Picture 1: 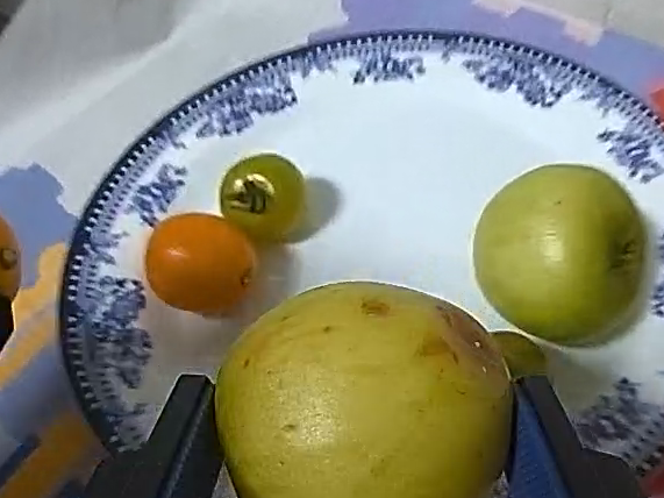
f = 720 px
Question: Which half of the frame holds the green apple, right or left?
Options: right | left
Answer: right

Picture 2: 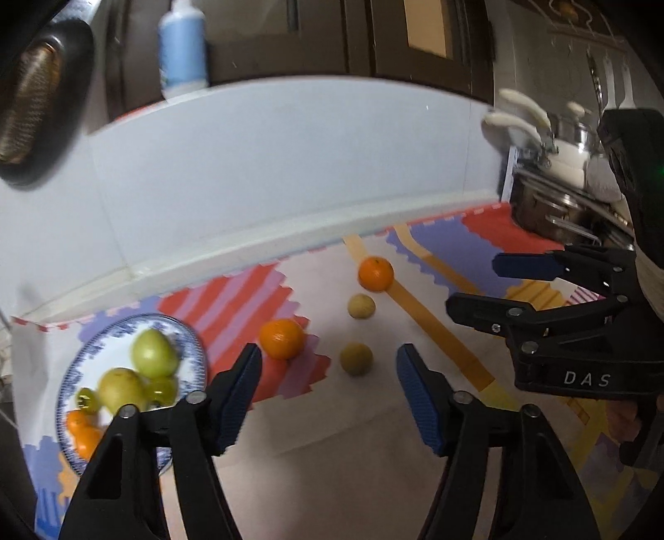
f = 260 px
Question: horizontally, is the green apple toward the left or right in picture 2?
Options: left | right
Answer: left

